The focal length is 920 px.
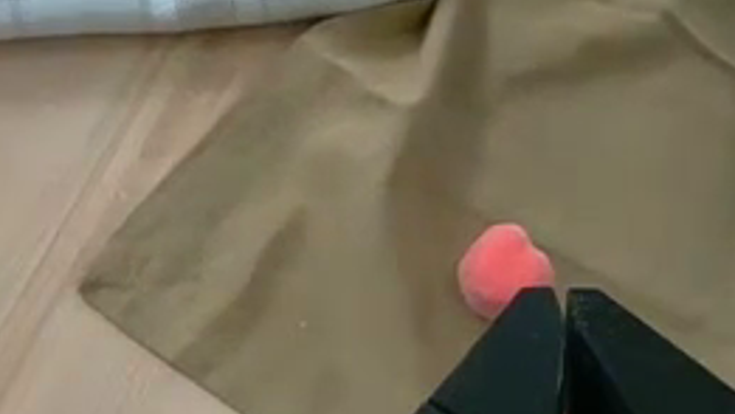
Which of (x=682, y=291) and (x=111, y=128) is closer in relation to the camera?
(x=111, y=128)

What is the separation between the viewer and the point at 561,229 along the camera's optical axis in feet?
1.130

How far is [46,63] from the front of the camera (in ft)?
1.037

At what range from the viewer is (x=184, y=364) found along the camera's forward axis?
0.984 ft

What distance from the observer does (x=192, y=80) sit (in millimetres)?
327

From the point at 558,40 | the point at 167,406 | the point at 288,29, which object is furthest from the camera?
the point at 558,40

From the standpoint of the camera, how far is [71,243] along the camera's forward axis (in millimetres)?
303

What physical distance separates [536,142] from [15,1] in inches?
7.36

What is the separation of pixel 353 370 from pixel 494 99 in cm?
11.8

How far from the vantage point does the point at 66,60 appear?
0.318m

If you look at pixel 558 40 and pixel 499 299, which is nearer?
pixel 499 299

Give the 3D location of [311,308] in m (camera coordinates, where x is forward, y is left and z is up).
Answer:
(0.313, 0.018, -0.034)

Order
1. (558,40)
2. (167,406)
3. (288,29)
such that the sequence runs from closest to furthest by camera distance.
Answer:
(167,406)
(288,29)
(558,40)

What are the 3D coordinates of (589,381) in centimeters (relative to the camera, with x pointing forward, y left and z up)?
(8.4, -2.1, -1.6)

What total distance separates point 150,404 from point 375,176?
0.101 m

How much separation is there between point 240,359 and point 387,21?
0.433 ft

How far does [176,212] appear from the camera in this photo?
1.026ft

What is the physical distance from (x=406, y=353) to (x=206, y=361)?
65 mm

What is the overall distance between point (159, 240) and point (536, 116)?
0.488 feet

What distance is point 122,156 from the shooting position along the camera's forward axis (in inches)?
12.36

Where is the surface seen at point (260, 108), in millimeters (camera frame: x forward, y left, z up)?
(327, 36, 35)

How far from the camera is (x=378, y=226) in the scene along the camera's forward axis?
1.033 ft
